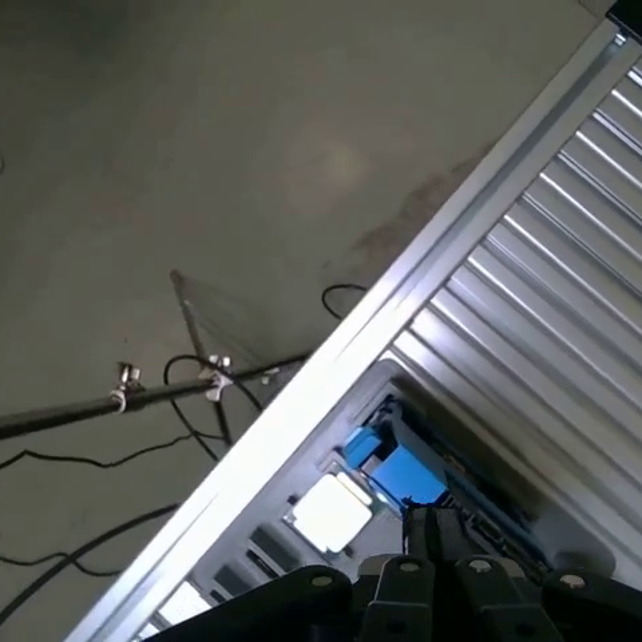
Is the chip less than 3.8 inches wide from edge to edge?
A: No
B: Yes
=> B
Could you work out how the chip at pixel (331, 515) must move to reach the blue disk at pixel (399, 471), in terms of the camera's left/right, up/down and forward/back?
A: left: 1.7 inches, then up: 2.6 inches, then back: 5.4 inches
B: right: 1.7 inches, then down: 2.6 inches, then back: 5.4 inches
C: left: 1.7 inches, then down: 2.6 inches, then back: 5.4 inches
D: right: 1.7 inches, then up: 2.6 inches, then back: 5.4 inches
=> D
